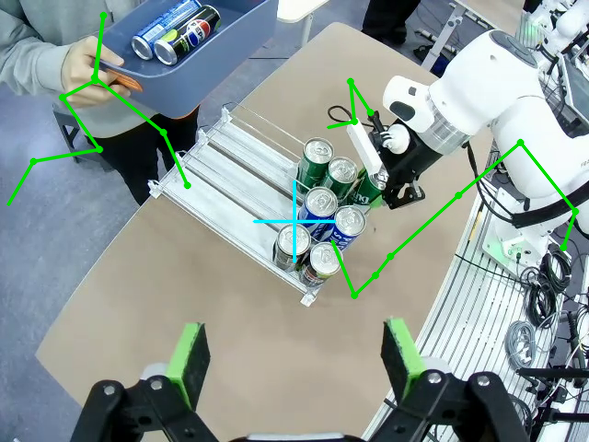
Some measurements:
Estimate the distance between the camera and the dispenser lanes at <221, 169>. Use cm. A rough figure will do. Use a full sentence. The distance between the lens and the dispenser lanes at <221, 169> is 66 cm.
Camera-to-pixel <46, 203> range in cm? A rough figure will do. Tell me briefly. The camera sees pixel <46, 203> at a depth of 143 cm.
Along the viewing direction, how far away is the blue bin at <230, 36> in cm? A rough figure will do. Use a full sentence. Relative to the camera, the blue bin at <230, 36> sits at a depth of 42 cm.
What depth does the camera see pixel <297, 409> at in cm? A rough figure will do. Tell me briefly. The distance from the camera to pixel <297, 409> is 52 cm.
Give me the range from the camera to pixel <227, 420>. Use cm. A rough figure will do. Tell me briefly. The camera depth at pixel <227, 420> is 50 cm.
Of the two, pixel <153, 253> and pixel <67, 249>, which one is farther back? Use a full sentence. In this photo, of pixel <153, 253> and pixel <67, 249>, the more distant one is pixel <67, 249>.
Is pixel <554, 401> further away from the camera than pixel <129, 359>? Yes.
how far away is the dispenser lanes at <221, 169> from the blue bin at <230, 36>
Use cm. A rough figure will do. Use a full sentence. The straight-line distance between the blue bin at <230, 36> and the dispenser lanes at <221, 169> is 29 cm.
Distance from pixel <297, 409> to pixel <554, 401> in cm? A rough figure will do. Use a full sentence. Measured in 3D, the distance from pixel <554, 401> to pixel <297, 409> is 81 cm.
